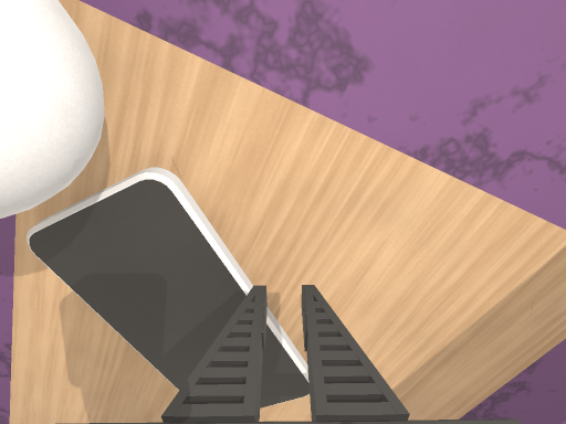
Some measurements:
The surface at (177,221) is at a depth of 5 in.
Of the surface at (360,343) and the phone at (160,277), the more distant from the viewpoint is the surface at (360,343).
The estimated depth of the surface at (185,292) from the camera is 5 in.
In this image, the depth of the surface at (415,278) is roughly 6 in.
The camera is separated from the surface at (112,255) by 5 in.
